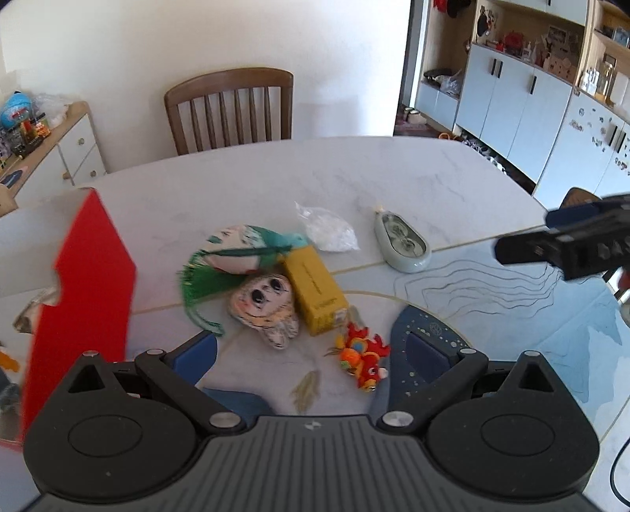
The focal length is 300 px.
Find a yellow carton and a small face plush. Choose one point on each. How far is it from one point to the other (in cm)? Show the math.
Yellow carton: at (315, 288), depth ~ 23.2 cm
Small face plush: at (264, 307), depth ~ 21.5 cm
Gap in the image plane ~ 4.0 cm
Depth gap = 23.2 - 21.5 = 1.7 cm
Straight-line distance = sqrt(gap in the image plane**2 + depth gap**2) = sqrt(4.0**2 + 1.7**2) = 4.3 cm
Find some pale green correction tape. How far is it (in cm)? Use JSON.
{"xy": [402, 246], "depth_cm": 29.5}
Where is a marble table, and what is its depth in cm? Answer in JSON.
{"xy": [354, 177], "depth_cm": 40.1}
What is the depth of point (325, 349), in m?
0.230
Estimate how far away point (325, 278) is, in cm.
23.9
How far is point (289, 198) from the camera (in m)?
0.365
